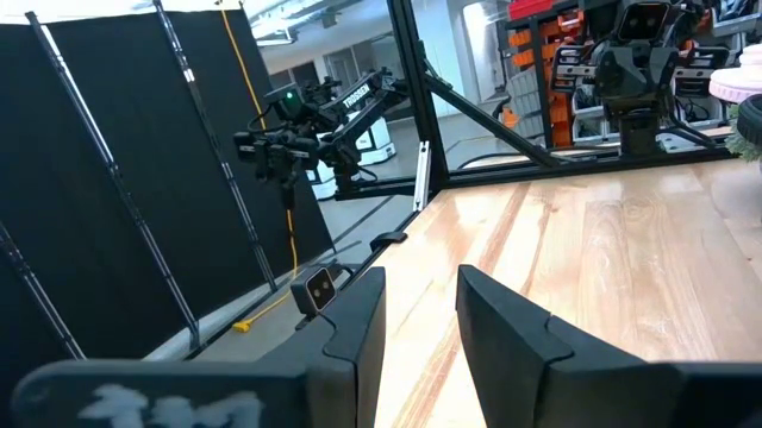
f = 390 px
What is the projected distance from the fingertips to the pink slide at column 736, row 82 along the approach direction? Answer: 0.221 metres
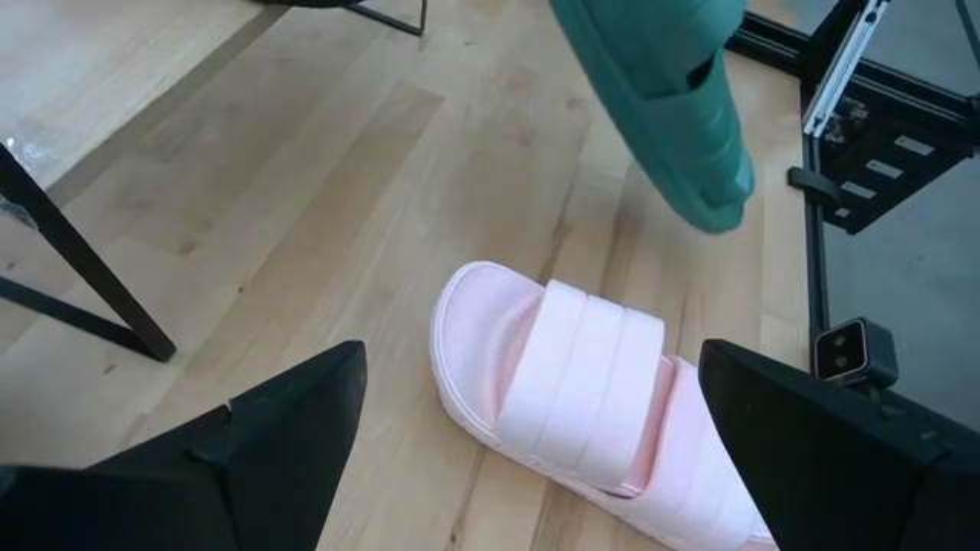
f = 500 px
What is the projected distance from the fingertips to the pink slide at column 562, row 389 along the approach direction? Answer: 0.123 metres
